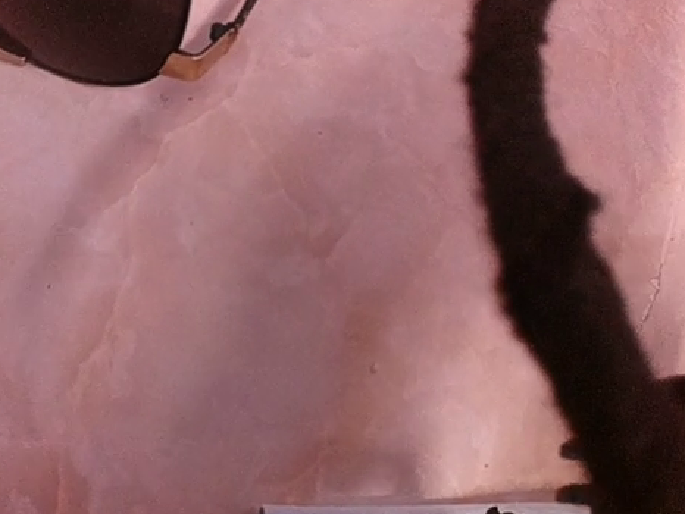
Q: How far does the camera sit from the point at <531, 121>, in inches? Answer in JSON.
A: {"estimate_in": 5.7}
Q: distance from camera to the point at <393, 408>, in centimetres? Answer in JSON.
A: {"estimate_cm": 11.2}
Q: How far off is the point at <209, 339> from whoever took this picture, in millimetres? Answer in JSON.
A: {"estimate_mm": 104}
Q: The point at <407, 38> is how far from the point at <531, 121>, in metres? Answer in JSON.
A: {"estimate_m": 0.044}
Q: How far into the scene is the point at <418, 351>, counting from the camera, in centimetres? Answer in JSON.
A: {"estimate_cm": 11.7}
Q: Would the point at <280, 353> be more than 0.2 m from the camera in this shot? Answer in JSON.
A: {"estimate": false}
